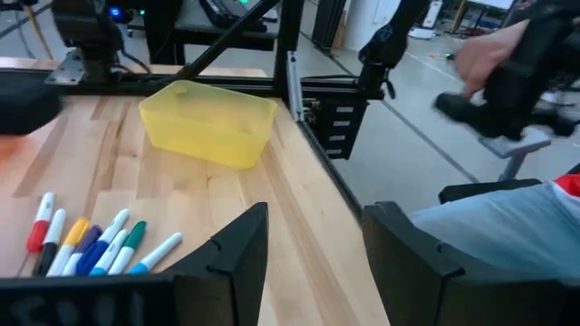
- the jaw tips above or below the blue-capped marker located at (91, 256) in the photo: above
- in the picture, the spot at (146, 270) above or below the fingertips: below
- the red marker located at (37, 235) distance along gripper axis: 15.3 centimeters
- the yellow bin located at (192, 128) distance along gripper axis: 32.1 centimeters
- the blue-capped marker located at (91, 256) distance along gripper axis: 13.9 centimeters
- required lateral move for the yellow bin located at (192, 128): left
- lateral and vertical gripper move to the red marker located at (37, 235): left: 26.8 centimeters, down: 11.1 centimeters
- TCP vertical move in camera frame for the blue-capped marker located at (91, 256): down
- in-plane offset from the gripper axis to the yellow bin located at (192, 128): left: 15.6 centimeters, down: 3.8 centimeters
